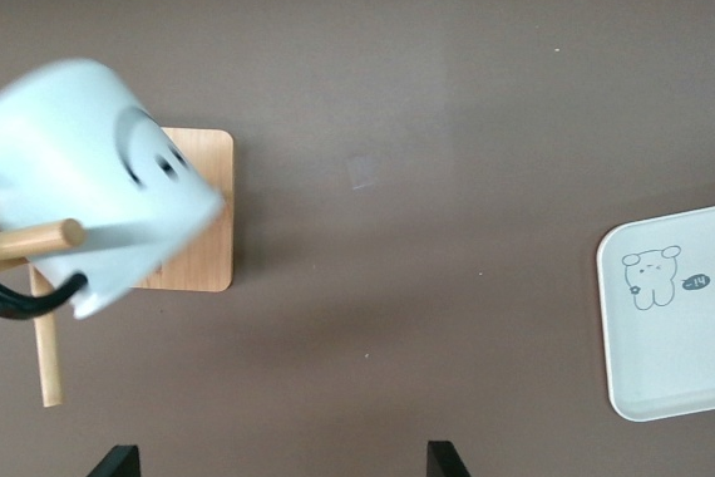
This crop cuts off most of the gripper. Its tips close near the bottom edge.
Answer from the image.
<question>Which way should you move, and how far in each direction, so you point directly at the peg at <6, 241>?</question>
<answer>left: 98 millimetres; up: 72 millimetres</answer>
<question>How far away does the peg at <6, 241> sit from the point where this was shot?</question>
<answer>169 millimetres</answer>
